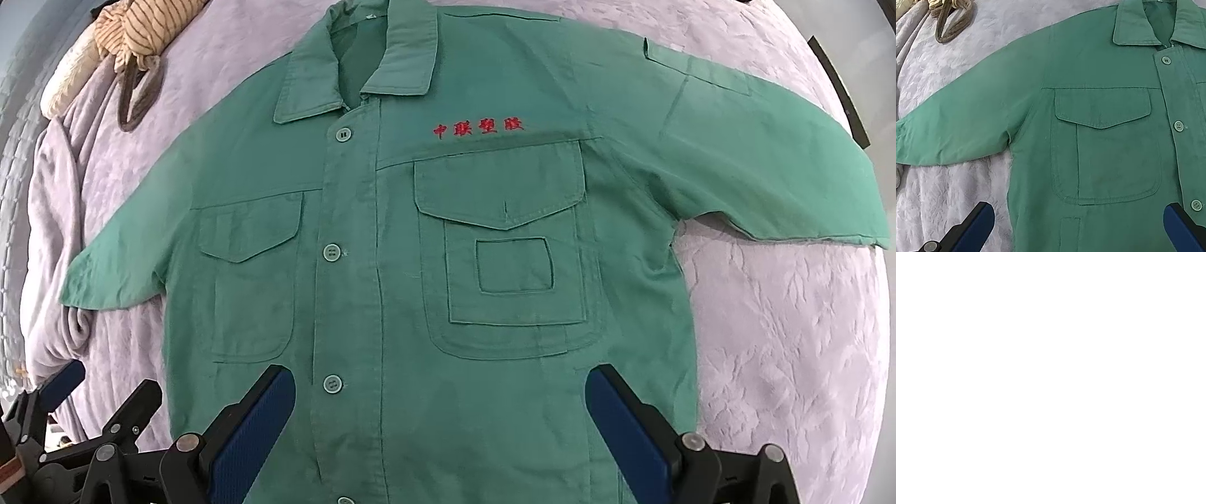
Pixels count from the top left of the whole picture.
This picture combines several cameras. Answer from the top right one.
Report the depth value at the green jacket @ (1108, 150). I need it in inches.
Measured from the camera, the green jacket @ (1108, 150) is 9.7 in away.

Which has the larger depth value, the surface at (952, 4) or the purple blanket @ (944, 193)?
In this photo, of the surface at (952, 4) and the purple blanket @ (944, 193), the more distant one is the surface at (952, 4).

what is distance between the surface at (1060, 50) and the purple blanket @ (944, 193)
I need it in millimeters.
The distance separating the surface at (1060, 50) and the purple blanket @ (944, 193) is roughly 327 mm.

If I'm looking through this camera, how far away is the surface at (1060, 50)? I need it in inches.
The surface at (1060, 50) sits 12.8 in from the camera.

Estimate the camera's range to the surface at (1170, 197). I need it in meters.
From the viewpoint of this photo, the surface at (1170, 197) is 0.195 m away.

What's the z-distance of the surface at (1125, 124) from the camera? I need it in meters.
The z-distance from the camera to the surface at (1125, 124) is 0.252 m.

